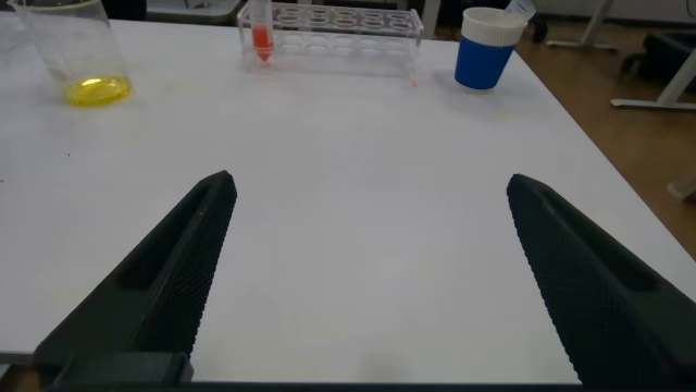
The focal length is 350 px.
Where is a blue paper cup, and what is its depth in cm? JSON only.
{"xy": [494, 26], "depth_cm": 41.7}
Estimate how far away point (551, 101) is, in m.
0.49
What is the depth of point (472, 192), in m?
0.35
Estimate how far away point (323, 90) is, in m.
0.47
